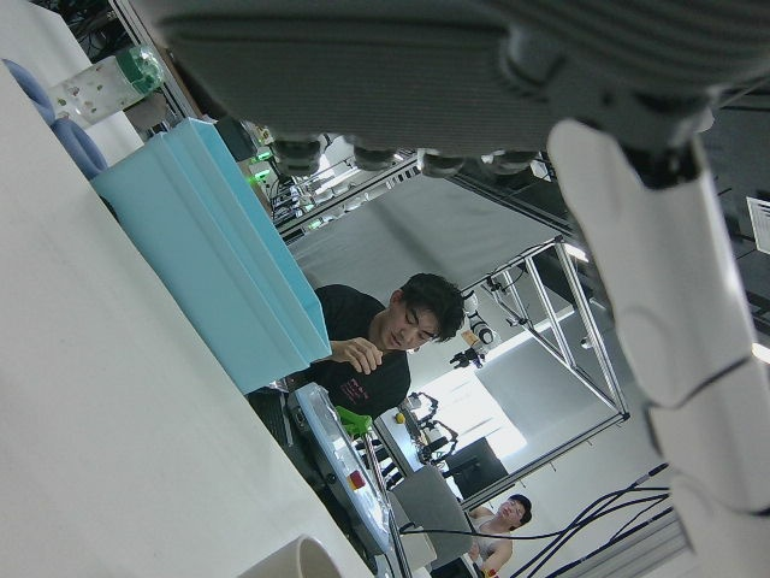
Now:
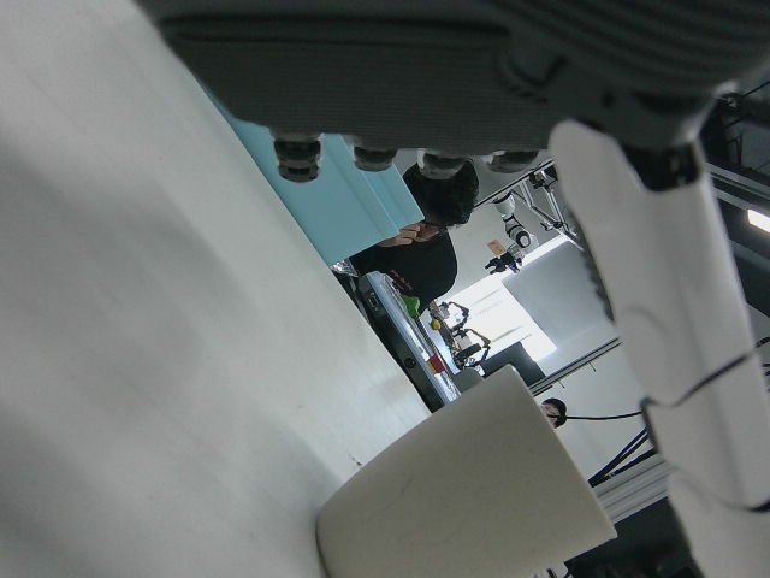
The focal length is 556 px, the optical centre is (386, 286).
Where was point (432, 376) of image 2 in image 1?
[351, 492]
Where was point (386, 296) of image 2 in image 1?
[312, 413]
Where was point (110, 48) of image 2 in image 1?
[35, 244]
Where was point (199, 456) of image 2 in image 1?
out of view
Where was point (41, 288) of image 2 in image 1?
out of view
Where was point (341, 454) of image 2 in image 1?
out of view
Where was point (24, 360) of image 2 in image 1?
out of view
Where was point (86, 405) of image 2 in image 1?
out of view
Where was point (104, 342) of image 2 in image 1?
out of view
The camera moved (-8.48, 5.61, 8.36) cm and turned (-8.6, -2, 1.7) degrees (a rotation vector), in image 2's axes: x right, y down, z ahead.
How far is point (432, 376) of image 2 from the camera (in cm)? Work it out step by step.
Same point in image 1: (351, 492)
Lens distortion: small
Corrected for the turn = (351, 492) rotated by (8.6, 2, -1.7) degrees = (376, 402)
Disparity in x = 376 − 432 = -56 px
Pixels from centre = 376 − 386 = -10 px
Depth = (focal length × move right − pixels from centre × move ahead) ÷ disparity = (556 × (-8.48) − (-10) × 8.36) ÷ (-56) = (-4714.88 − (-83.6)) ÷ (-56) = -4631.28 ÷ (-56) = 82.7 cm
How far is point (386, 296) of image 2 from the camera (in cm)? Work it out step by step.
Same point in image 1: (312, 413)
Lens distortion: small
Corrected for the turn = (312, 413) rotated by (8.6, 2, -1.7) degrees = (336, 329)
Disparity in x = 336 − 386 = -50 px
Pixels from centre = 336 − 386 = -50 px
Depth = (focal length × move right − pixels from centre × move ahead) ÷ disparity = (556 × (-8.48) − (-50) × 8.36) ÷ (-50) = (-4714.88 − (-418)) ÷ (-50) = -4296.88 ÷ (-50) = 85.9 cm
